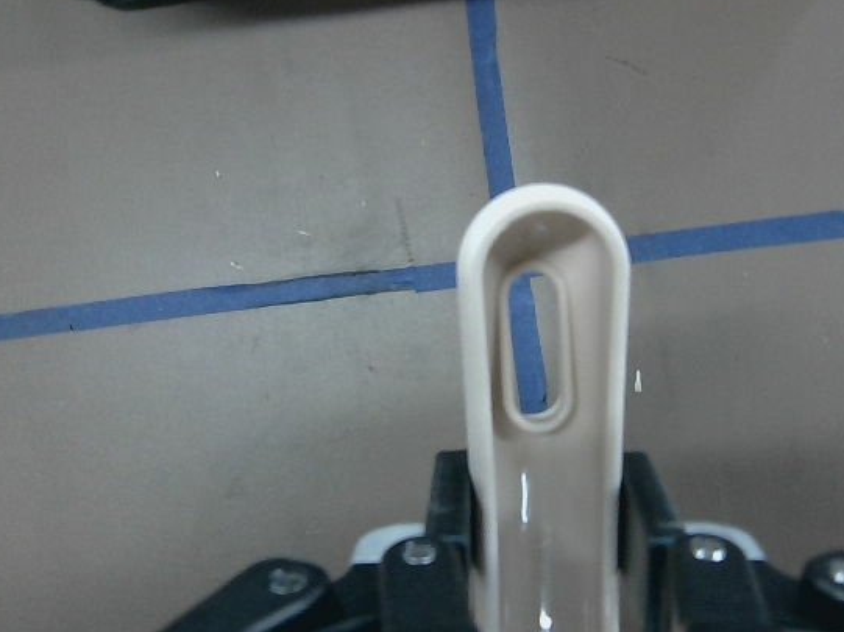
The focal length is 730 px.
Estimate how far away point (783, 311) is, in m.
0.26
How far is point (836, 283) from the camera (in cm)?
26.3
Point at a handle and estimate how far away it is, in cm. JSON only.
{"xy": [545, 470], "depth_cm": 16.1}
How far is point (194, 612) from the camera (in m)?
0.10
